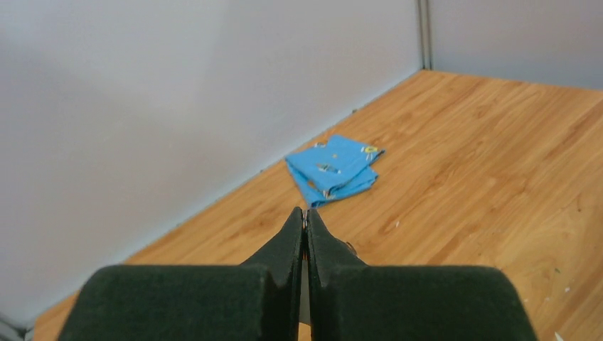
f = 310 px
Operator: What's the 3D distance point (x=116, y=91) to point (x=510, y=160)? Measure in inches. Tell me briefly.
Robot: Going straight from point (x=116, y=91) to point (x=510, y=160) covers 27.8 inches.
Operator: How far is point (x=455, y=220) located from point (x=27, y=29)? Measure in inches. Use a full sentence.
Robot: Measured point to point, point (x=455, y=220) and point (x=27, y=29) are 27.9 inches apart.
Operator: 34 inches — is point (x=510, y=160) closer than that to the camera? Answer yes or no.
Robot: Yes.
Operator: Find out if point (x=216, y=249) is farther than 50 inches from the camera
Answer yes or no.
Robot: No.
Operator: how far is point (x=124, y=52) from point (x=216, y=249) in real life
Measure in inches. Tell me briefly.
Robot: From point (x=216, y=249) to point (x=124, y=52) it is 15.1 inches.
Operator: the depth at point (x=116, y=91)? Measure in inches. Use a full sentence.
Robot: As far as I can tell, point (x=116, y=91) is 21.3 inches from the camera.
